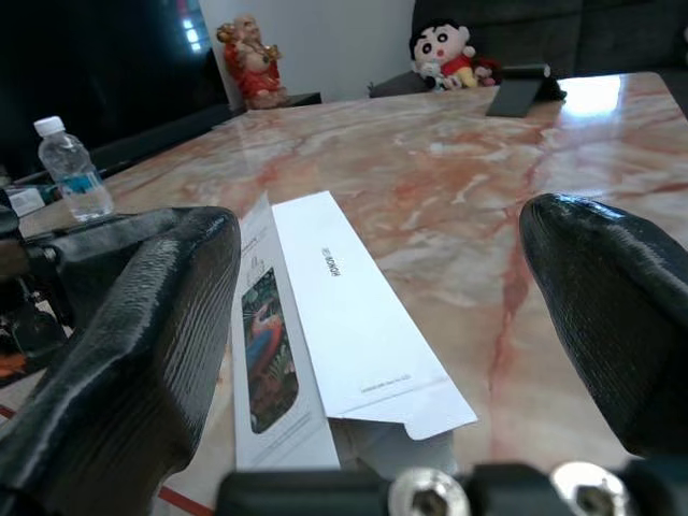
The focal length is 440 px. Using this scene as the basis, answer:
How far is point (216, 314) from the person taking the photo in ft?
0.26

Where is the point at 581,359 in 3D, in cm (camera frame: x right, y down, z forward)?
(4.4, 1.9, 8.0)

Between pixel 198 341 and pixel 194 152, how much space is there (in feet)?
2.74

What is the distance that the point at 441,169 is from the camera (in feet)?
1.63

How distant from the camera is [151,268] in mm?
66

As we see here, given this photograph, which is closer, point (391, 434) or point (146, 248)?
point (146, 248)

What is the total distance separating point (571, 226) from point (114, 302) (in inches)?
3.07

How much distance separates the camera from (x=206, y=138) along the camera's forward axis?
3.035 ft

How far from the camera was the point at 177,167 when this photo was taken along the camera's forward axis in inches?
30.01

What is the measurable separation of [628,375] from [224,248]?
0.238 ft

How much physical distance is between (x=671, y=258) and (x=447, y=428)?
0.490 feet

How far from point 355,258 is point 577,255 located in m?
0.28

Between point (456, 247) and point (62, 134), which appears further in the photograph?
point (62, 134)

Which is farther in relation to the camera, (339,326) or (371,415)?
(339,326)

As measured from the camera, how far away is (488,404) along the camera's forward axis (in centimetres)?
21.3

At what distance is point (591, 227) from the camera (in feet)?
0.25

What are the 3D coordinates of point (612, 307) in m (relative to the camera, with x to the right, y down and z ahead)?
(0.043, 0.008, 0.069)

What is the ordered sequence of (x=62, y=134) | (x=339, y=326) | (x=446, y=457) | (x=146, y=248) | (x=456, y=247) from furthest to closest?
1. (x=62, y=134)
2. (x=456, y=247)
3. (x=339, y=326)
4. (x=446, y=457)
5. (x=146, y=248)

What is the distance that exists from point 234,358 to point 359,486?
0.23 m

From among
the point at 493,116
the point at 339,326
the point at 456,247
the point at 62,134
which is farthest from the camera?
the point at 493,116

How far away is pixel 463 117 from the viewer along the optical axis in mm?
678

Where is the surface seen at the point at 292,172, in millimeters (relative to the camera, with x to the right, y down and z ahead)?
(-69, -113, 598)

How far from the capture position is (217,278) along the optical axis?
0.264 feet
